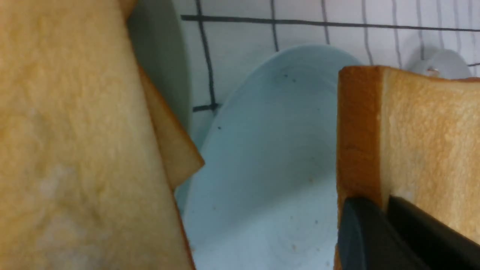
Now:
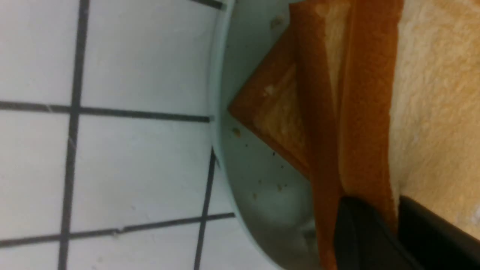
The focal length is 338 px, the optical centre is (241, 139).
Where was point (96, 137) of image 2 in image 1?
out of view
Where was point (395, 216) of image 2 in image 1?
on the gripper
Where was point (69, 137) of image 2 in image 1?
out of view
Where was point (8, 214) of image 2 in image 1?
out of view
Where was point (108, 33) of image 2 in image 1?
out of view
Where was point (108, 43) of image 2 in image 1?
out of view
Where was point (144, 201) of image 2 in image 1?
out of view
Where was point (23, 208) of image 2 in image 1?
out of view
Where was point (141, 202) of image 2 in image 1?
out of view
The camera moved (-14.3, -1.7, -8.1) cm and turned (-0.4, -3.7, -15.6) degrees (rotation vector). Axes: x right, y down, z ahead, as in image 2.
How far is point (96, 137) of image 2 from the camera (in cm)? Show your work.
Match in image 1: out of view, so can't triangulate
Depth by eye: about 10.0 cm
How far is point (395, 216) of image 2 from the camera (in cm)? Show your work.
Match in image 1: it moves with the camera, so can't triangulate
Depth by eye: about 10.2 cm
